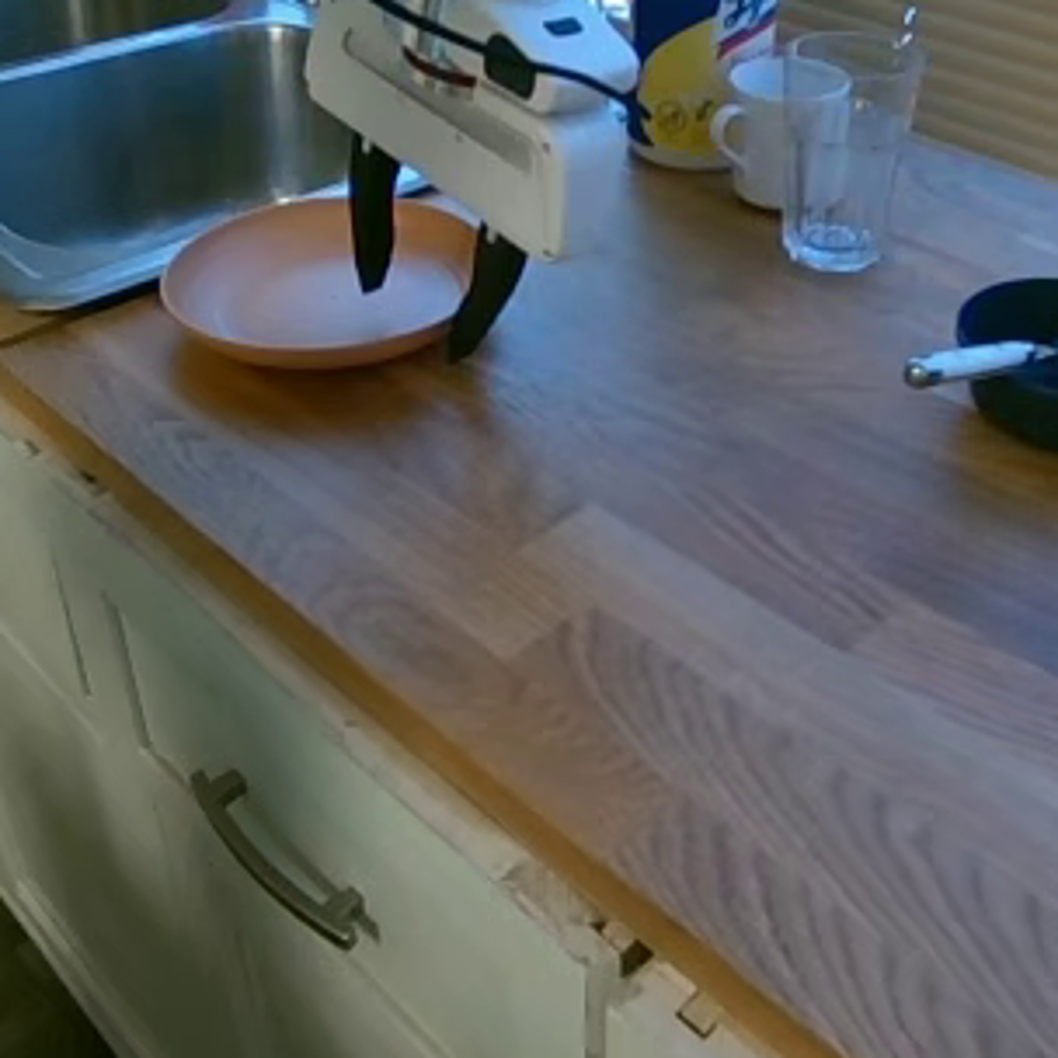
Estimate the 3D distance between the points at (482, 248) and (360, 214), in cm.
9.6
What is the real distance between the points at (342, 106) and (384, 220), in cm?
6.8
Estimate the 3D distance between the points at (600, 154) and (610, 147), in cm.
0.8
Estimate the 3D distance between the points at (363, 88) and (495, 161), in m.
0.099
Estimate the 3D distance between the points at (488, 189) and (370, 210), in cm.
10.6
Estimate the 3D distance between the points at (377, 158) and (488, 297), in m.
0.099
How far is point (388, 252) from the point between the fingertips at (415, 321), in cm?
4.3
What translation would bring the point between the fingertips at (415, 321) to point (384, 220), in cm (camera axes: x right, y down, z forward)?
-1.6, -5.5, -1.0
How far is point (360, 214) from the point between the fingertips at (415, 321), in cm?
6.7
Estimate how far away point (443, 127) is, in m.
0.673
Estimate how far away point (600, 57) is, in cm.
62.5
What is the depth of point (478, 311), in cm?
70.8
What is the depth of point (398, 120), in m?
0.694
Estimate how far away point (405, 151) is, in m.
0.697
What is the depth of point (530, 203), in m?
0.647
